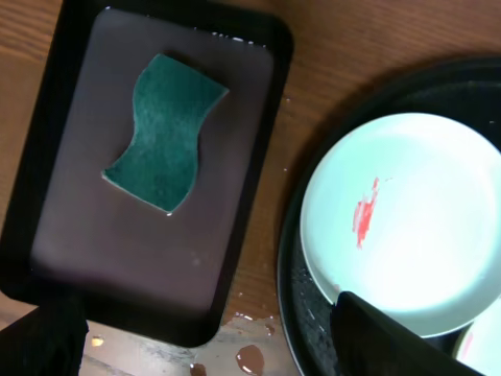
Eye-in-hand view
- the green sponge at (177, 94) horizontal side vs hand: left
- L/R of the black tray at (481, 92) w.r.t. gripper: right
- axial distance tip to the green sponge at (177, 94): 21 cm
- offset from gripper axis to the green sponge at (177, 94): 3 cm to the left, then 2 cm up
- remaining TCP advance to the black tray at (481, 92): 23 cm
